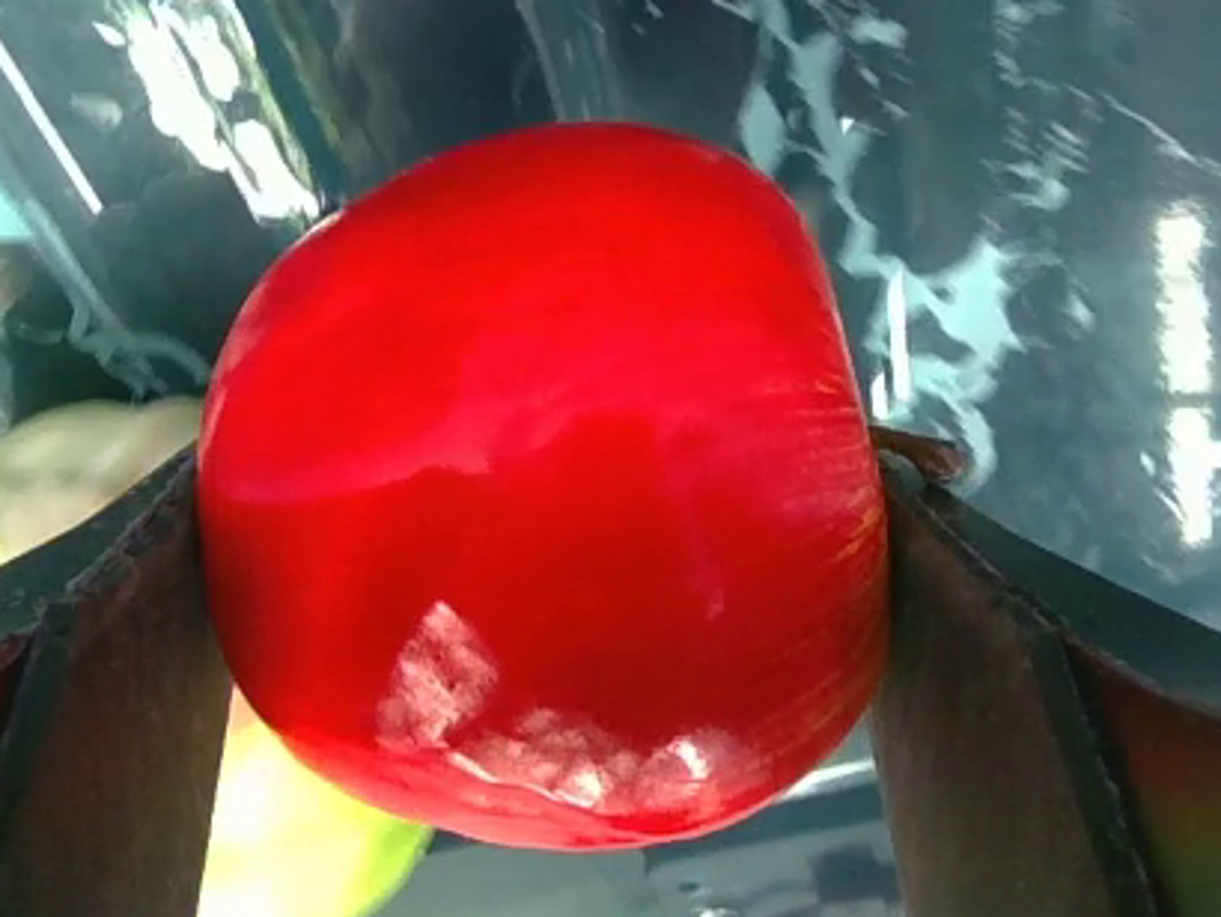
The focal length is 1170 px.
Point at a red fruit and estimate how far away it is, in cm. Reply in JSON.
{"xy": [546, 522], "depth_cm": 10.4}
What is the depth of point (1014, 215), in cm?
19.6
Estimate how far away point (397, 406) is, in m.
0.107
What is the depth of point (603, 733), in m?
0.105
